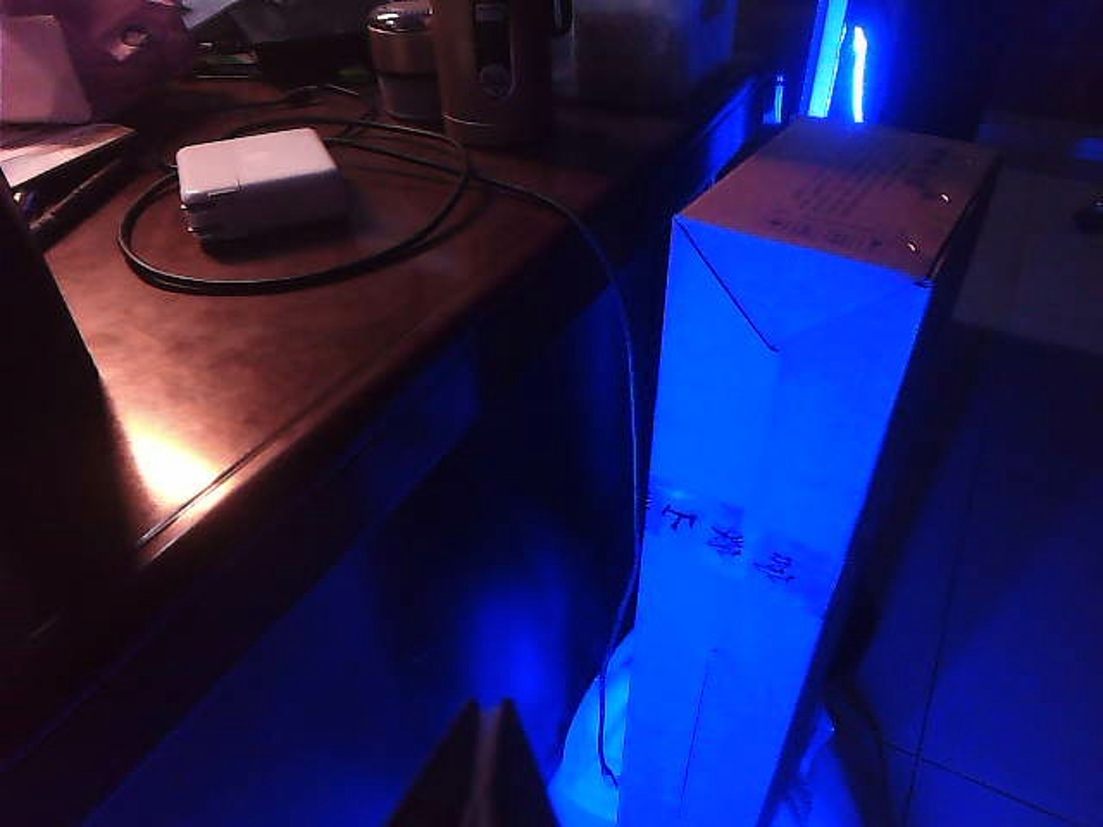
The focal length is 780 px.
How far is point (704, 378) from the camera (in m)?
0.386
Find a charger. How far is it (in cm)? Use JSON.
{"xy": [259, 181], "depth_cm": 39.9}
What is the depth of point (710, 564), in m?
0.451
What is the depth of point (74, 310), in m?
0.354
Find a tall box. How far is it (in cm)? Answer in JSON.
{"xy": [810, 464], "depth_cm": 37.9}
